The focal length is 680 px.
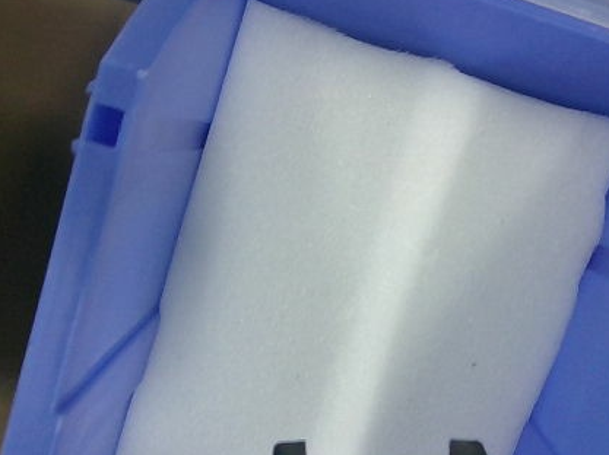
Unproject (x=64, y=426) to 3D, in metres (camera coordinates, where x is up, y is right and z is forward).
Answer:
(-0.057, -0.069, 0.197)

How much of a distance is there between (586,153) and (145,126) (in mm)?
188

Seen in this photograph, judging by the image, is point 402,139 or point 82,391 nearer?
point 82,391

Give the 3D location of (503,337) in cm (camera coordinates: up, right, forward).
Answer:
(-4.9, 8.7, 29.6)

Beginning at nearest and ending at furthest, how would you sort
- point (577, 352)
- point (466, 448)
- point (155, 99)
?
point (466, 448) < point (155, 99) < point (577, 352)

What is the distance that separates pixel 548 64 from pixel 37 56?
22.4cm

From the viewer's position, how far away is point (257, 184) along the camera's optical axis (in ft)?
0.95

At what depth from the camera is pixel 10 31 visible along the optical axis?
1.029 feet

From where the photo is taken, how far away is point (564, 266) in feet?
0.95

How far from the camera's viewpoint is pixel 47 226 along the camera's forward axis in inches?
12.78

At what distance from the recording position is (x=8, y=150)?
32.0 centimetres

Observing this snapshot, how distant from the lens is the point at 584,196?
0.29m

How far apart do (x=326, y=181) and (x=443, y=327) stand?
0.08 m

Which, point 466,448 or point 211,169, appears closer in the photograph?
point 466,448

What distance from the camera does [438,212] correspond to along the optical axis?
29.0cm

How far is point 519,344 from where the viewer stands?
29.6 cm

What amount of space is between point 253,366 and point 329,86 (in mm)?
126

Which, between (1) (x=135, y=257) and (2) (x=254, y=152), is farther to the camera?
(2) (x=254, y=152)

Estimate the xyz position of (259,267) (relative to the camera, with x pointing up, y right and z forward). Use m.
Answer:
(-0.017, -0.020, 0.295)

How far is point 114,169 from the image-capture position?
182 millimetres

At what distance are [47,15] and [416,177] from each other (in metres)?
0.18

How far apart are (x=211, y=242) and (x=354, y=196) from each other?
6.5 cm

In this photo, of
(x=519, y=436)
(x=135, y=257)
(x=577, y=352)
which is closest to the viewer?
(x=135, y=257)
